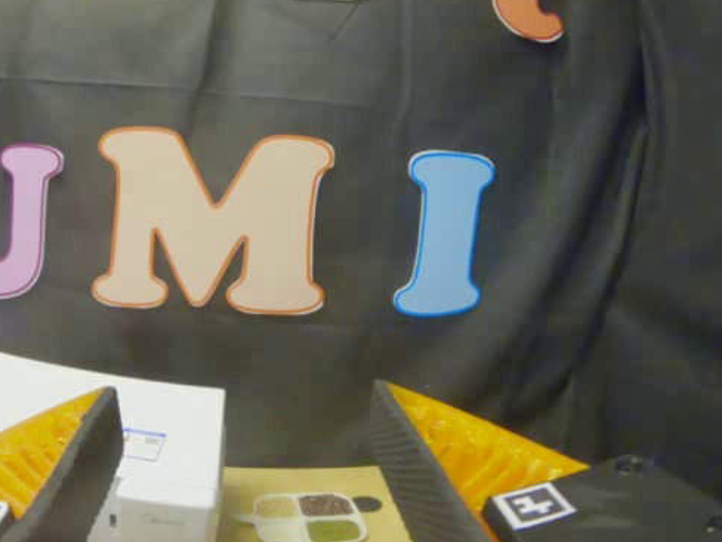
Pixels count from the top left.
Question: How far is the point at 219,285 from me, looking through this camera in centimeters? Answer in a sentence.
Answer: It's about 70.6 centimetres away.

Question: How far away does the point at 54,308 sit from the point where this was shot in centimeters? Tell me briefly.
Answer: 64.5 centimetres from the camera.

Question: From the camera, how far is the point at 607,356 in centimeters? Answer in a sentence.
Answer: It's about 88.1 centimetres away.

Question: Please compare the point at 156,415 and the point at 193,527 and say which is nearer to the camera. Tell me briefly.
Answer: The point at 193,527, it seems.

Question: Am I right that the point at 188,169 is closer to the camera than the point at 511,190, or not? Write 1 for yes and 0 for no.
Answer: 1

